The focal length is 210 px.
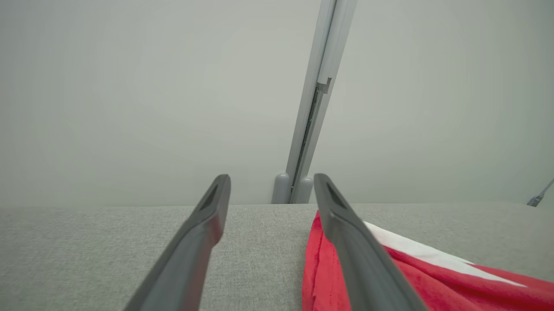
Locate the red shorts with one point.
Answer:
(433, 280)

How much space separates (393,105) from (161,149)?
1.935ft

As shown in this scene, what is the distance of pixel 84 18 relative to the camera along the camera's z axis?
350mm

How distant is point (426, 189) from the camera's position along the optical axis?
0.74 m

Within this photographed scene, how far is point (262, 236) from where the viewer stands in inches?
9.08

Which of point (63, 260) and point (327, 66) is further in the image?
point (327, 66)

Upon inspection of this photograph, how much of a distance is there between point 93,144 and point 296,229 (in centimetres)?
49.9

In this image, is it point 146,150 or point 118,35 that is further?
point 146,150

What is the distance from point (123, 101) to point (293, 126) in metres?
0.38

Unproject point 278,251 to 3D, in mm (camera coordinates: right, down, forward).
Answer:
(0, 89, 215)

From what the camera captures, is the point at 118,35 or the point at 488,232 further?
the point at 118,35

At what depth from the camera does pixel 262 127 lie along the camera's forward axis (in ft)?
1.72

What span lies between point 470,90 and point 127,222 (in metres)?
0.81

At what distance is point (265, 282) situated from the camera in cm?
18.0

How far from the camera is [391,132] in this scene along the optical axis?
1.931 ft

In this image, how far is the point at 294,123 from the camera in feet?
1.77

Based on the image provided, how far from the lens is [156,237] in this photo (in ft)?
0.68

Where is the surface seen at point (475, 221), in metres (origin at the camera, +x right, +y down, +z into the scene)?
(0.322, 0.095, 0.337)
